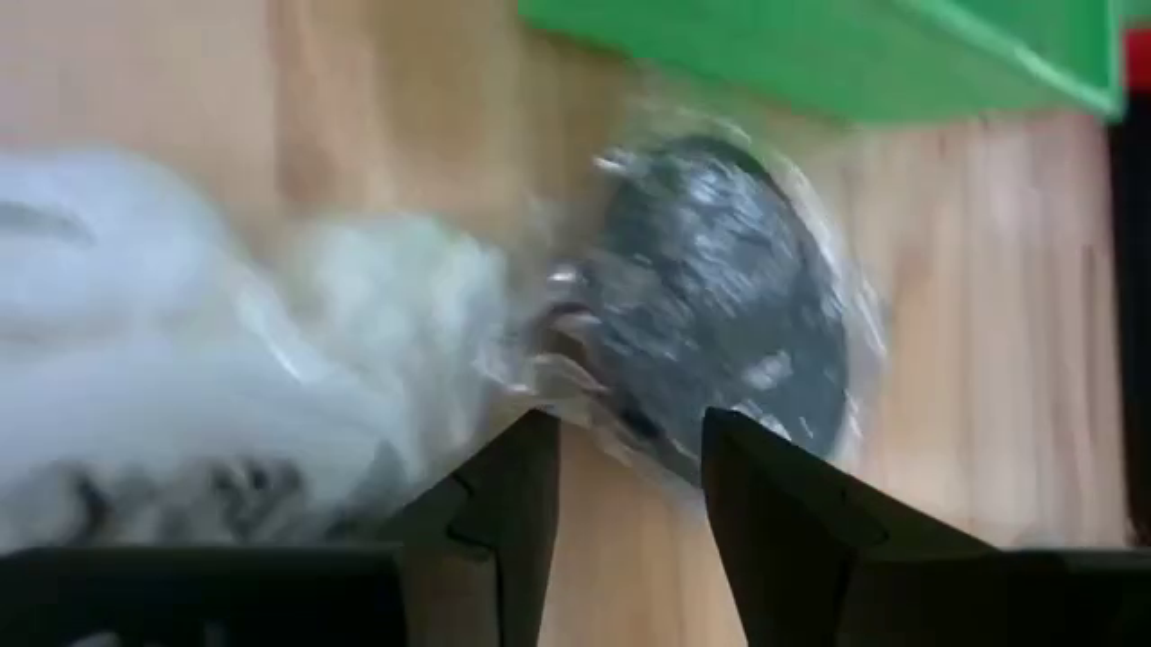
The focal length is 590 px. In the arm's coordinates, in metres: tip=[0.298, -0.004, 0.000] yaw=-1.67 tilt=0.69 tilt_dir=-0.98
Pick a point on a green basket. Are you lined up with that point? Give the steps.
Green basket: at (860, 60)
Going straight down, the gripper lands at: (604, 420)
Gap right in the image ≈ 0.049 m
Gap up in the image ≈ 0.076 m
Image right, in the arm's axes = (cos(yaw), sin(yaw)) = (cos(-1.67), sin(-1.67)) = (-0.099, -0.995)
Image up, in the arm's axes = (-sin(yaw), cos(yaw)) = (0.995, -0.099)
Move = gap right · image right + gap up · image up = 0.049 · (-0.099, -0.995) + 0.076 · (0.995, -0.099) = (0.071, -0.056) m
New position = tip + move = (0.298, -0.004) + (0.071, -0.056) = (0.369, -0.060) m
Length of the move = √(0.071² + (-0.056)²) = 0.090 m
Lined up (within 0.02 m)? 0.090 ≥ 0.02, so no
